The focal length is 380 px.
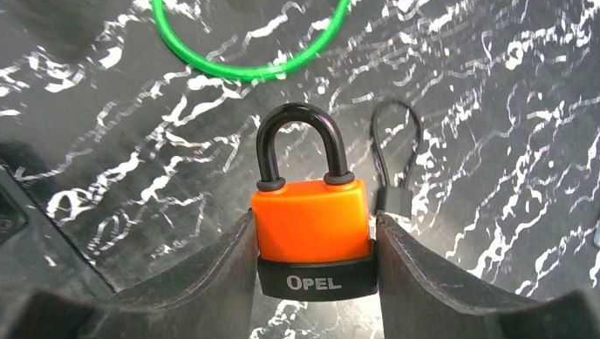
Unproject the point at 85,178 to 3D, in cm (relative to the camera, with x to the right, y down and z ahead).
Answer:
(-20.0, 0.8, 36.4)

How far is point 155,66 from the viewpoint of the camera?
40.0 cm

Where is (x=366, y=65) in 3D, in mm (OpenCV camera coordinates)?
(78, -121, 437)

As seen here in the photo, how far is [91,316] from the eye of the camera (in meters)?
0.044

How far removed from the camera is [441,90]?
44.5 cm

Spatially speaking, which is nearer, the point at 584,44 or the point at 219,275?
the point at 219,275

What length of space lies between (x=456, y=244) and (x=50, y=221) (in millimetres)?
402

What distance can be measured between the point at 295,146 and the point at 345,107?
75 mm

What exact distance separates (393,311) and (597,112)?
536 millimetres

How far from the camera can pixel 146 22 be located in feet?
1.344

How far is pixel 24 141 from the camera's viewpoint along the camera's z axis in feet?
1.194

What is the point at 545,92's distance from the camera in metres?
0.469

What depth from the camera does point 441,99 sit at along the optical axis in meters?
0.442

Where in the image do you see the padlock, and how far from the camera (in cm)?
[310, 219], 13.2 cm

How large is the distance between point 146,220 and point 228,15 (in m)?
0.237

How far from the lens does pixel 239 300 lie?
10.4 centimetres

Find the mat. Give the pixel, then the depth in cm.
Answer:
(494, 136), 44.1 cm

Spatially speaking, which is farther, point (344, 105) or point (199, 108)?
point (344, 105)

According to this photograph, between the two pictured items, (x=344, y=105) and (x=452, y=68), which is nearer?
(x=344, y=105)
